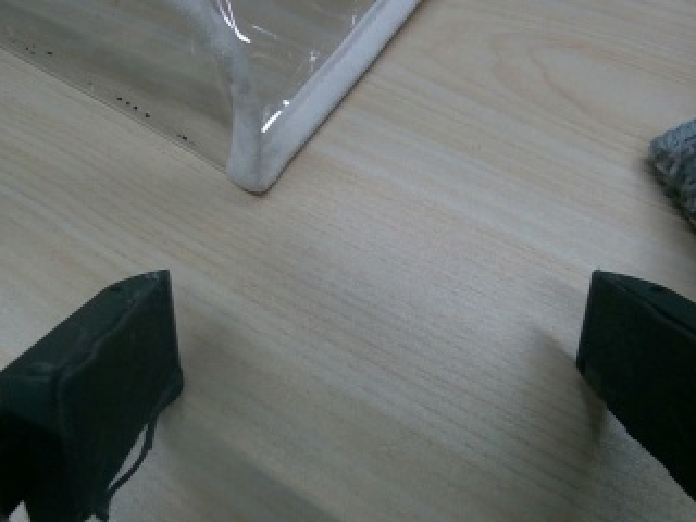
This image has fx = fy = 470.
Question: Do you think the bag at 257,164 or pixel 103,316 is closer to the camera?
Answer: Pixel 103,316.

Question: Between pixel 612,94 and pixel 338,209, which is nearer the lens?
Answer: Pixel 338,209.

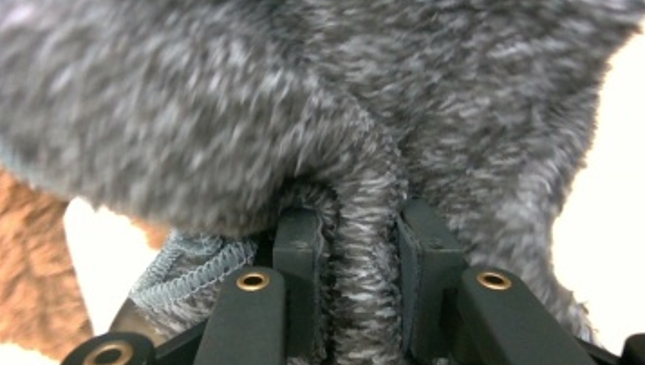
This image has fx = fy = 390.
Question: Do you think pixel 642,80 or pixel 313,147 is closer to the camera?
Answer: Pixel 313,147.

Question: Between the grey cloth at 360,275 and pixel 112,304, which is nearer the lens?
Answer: The grey cloth at 360,275.

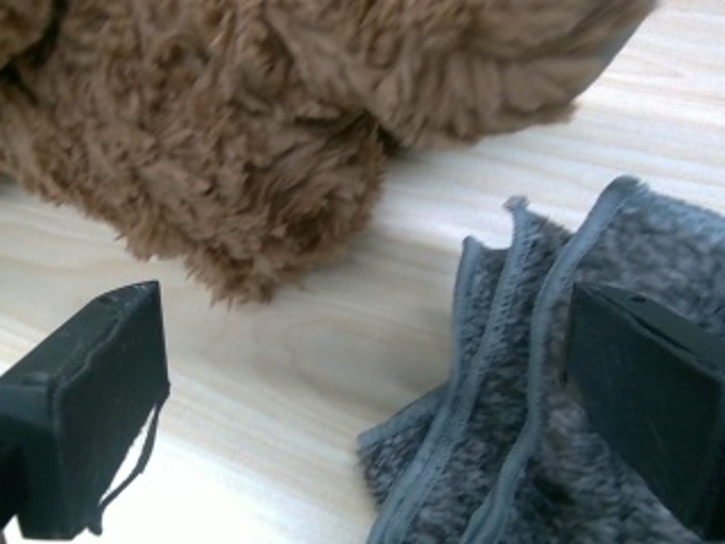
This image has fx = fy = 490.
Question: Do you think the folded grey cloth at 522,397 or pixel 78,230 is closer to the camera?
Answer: The folded grey cloth at 522,397.

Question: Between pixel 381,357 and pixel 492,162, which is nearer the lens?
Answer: Pixel 381,357.

